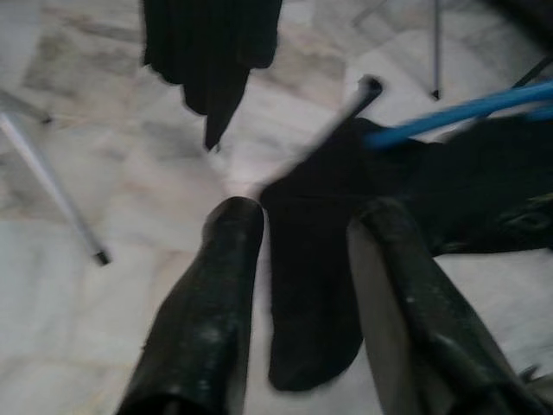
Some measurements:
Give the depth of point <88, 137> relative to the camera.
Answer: I'd say 0.913 m.
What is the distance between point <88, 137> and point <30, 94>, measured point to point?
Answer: Roughly 0.237 m.
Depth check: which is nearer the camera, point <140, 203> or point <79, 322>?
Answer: Point <79, 322>, I think.
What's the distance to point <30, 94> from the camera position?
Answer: Roughly 0.960 m.
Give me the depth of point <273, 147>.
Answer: 0.964 m from the camera.
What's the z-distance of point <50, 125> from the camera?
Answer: It's 0.918 m away.
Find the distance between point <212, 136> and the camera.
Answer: 0.757 m or so.
